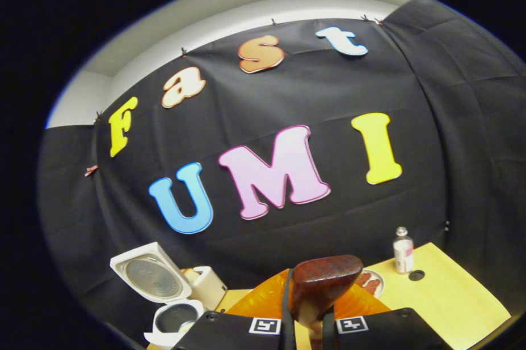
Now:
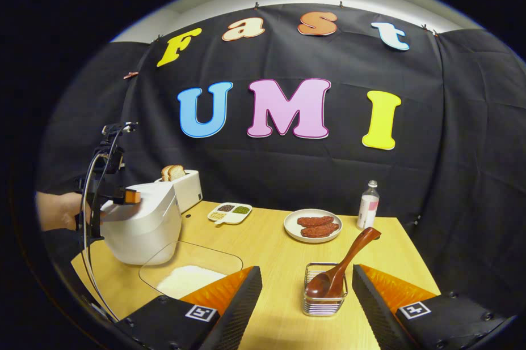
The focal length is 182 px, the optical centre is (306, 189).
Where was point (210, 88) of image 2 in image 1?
[179, 175]
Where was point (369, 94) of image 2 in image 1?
[354, 122]
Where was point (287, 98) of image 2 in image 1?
[268, 164]
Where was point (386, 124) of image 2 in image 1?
[384, 151]
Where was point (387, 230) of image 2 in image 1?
[428, 262]
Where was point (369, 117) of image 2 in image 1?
[364, 150]
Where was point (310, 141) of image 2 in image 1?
[313, 204]
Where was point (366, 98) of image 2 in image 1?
[352, 129]
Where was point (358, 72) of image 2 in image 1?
[330, 100]
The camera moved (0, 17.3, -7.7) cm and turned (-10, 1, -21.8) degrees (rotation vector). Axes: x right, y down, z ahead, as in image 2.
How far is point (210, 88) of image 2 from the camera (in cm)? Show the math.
Match in image 1: (179, 175)
Lens distortion: too large to triangulate
Depth ≈ 63.6 cm
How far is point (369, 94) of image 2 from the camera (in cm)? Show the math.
Match in image 1: (354, 122)
Lens distortion: too large to triangulate
Depth ≈ 67.0 cm
